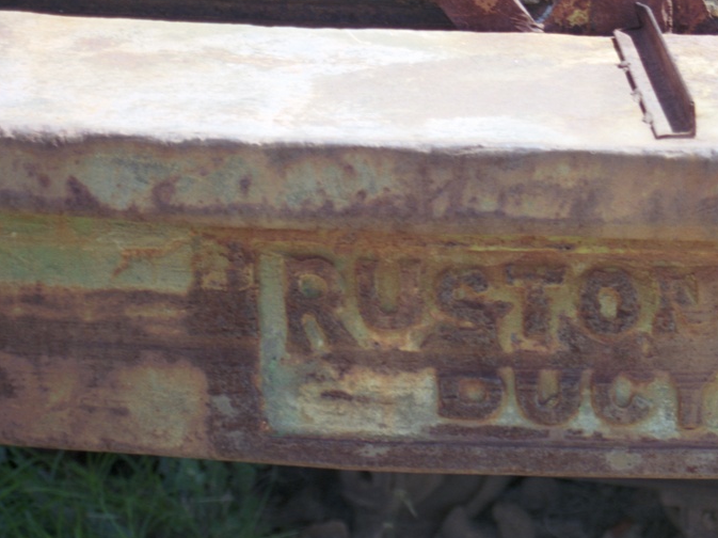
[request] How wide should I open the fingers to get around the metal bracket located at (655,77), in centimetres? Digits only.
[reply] 6.8
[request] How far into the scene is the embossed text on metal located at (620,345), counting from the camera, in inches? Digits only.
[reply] 109.2
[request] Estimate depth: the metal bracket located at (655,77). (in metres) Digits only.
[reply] 2.849
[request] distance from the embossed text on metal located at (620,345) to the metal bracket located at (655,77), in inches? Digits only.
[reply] 15.2
